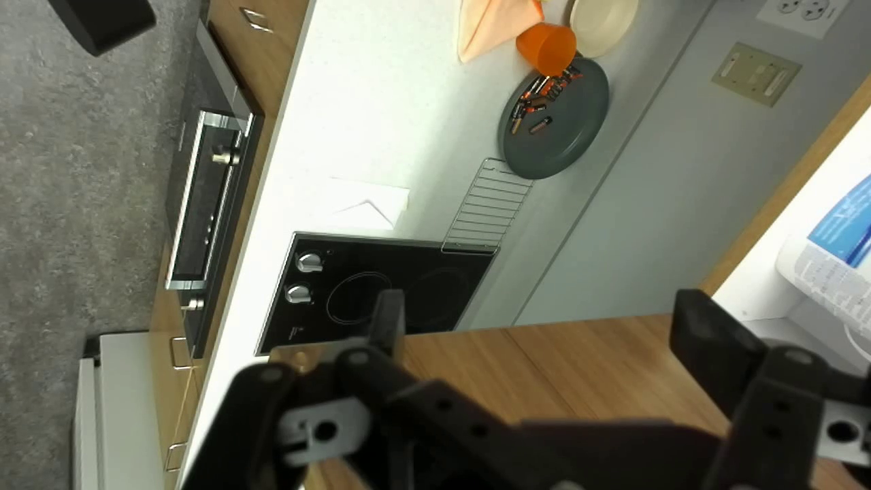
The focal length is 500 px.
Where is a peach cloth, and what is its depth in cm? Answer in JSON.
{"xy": [494, 23], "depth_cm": 72.7}
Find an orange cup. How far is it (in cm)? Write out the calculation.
Location: (547, 49)
Endpoints: (532, 27), (568, 66)
Apparent span = √((568 - 532)² + (66 - 27)²) = 53 px
Actual span ≈ 8.2 cm
Depth = focal length × actual span / apparent span = 500 × 8.2 / 53 = 77.4 cm
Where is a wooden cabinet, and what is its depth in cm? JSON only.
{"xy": [565, 364], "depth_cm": 37.2}
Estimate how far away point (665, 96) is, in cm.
89.8
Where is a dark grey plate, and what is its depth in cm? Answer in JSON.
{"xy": [579, 139], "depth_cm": 96.4}
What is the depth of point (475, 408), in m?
0.091
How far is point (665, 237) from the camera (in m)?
0.893
